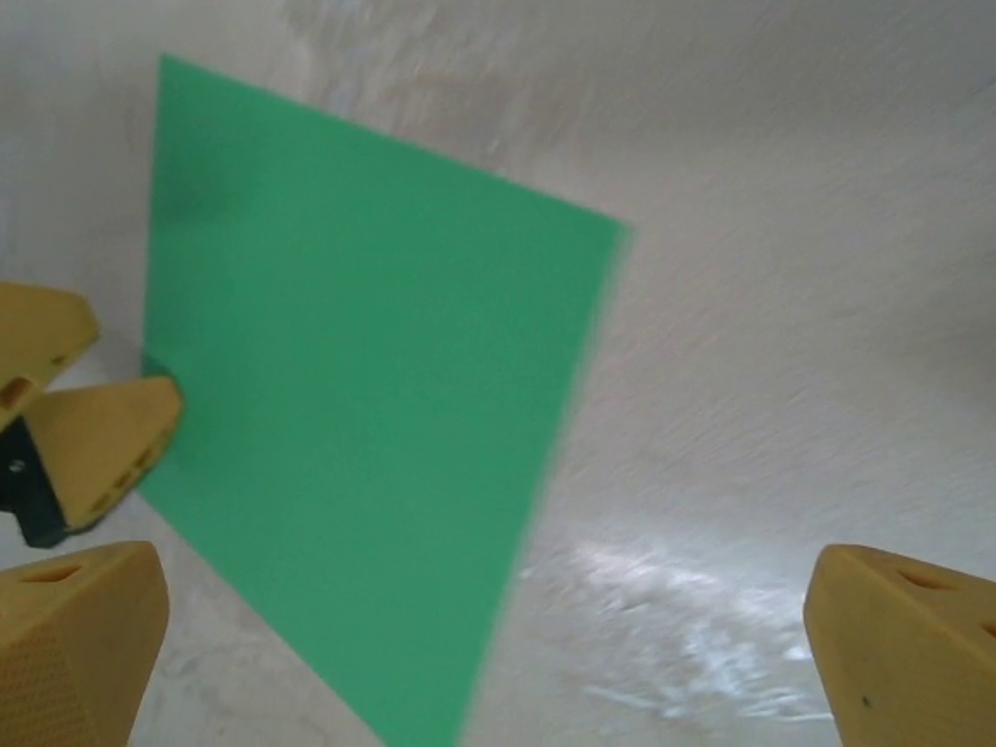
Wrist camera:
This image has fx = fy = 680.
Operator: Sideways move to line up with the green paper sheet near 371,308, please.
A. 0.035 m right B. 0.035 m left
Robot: B
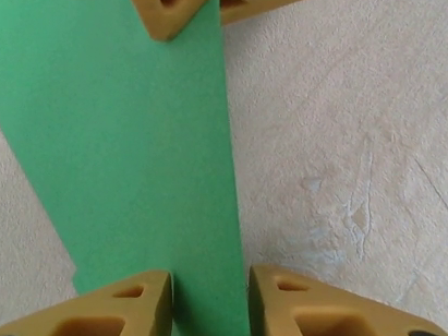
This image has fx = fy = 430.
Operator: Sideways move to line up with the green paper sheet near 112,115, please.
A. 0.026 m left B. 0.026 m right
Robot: A
